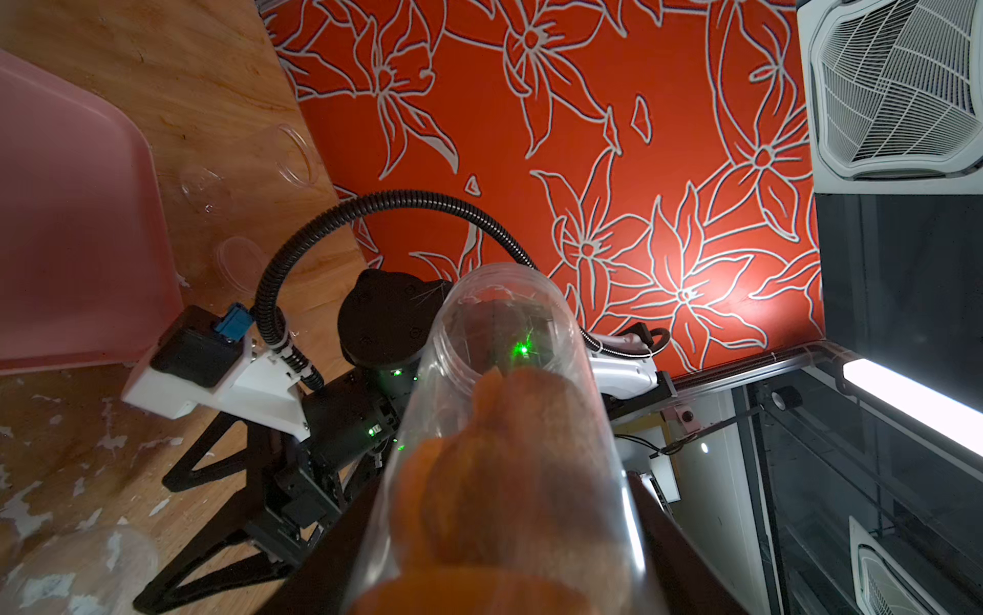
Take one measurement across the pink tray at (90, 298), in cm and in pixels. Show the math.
Physical size ≈ 22.0 cm
Edge pixels: (90, 94), (90, 364)
Size in the image = 364 − 94 = 270 px
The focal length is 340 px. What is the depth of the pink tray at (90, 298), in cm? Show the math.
Distance = focal length × physical size / size in the image = 340 × 22.0 / 270 = 27.7 cm
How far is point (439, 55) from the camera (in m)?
0.683
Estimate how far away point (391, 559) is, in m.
0.088
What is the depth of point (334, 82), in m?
0.706
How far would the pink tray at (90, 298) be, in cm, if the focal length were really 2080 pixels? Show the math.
Distance = focal length × physical size / size in the image = 2080 × 22.0 / 270 = 169.5 cm
